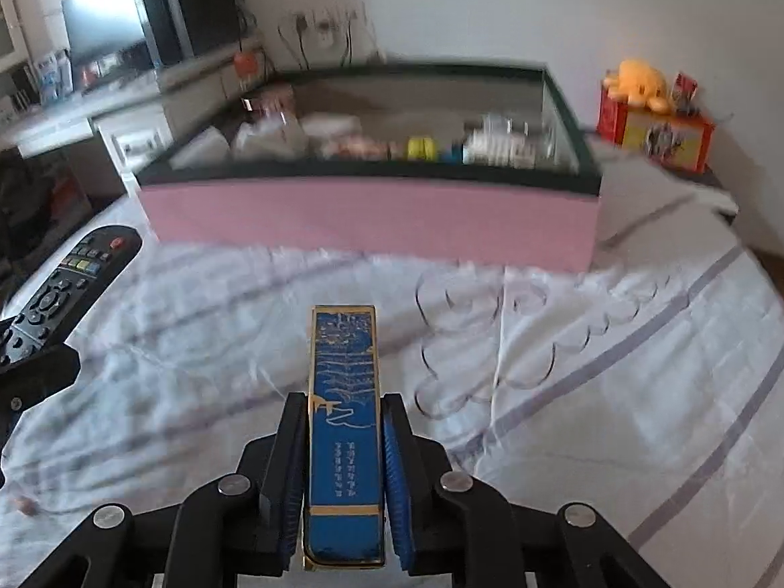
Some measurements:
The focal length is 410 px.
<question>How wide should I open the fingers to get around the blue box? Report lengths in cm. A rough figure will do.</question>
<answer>2 cm</answer>
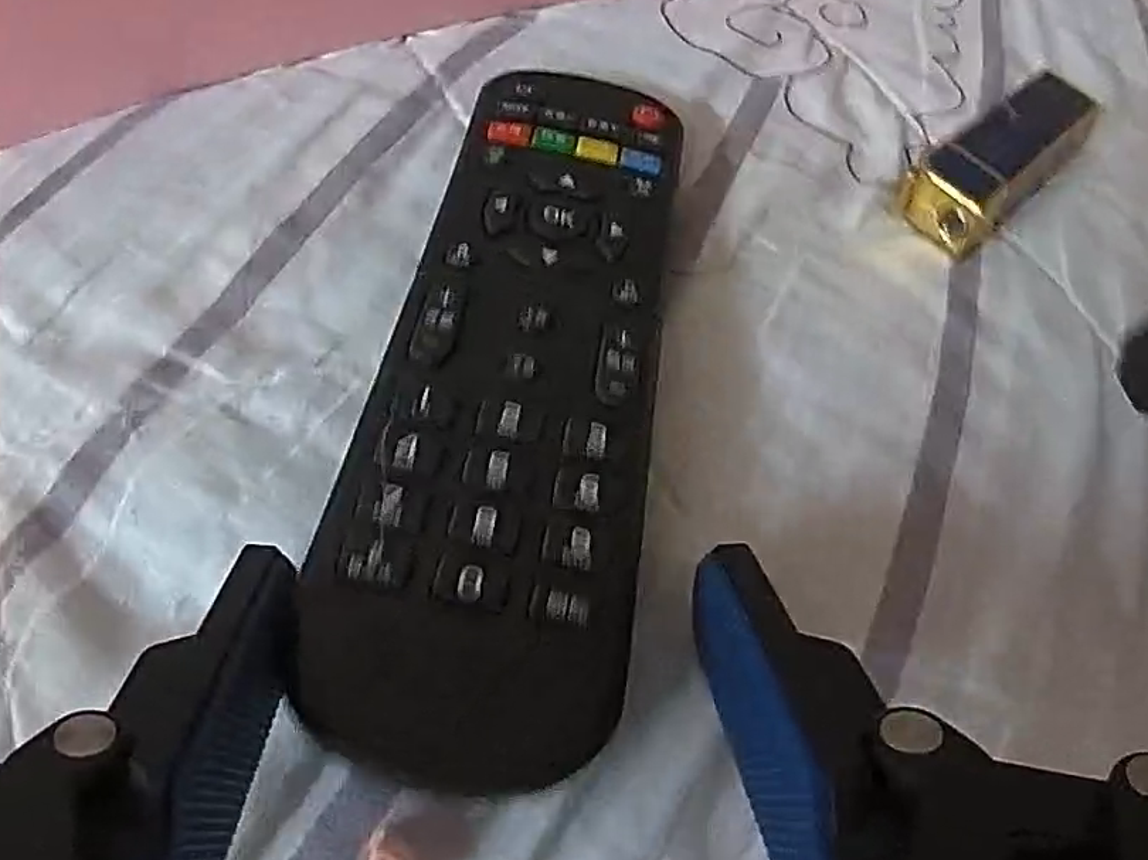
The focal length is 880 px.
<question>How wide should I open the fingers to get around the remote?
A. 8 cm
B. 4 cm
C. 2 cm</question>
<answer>B</answer>
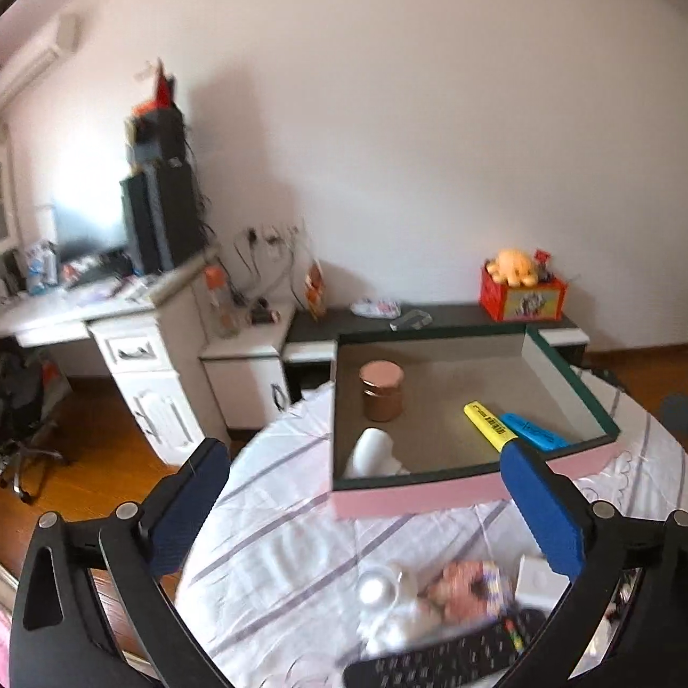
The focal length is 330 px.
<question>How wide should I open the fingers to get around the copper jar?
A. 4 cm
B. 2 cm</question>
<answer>A</answer>
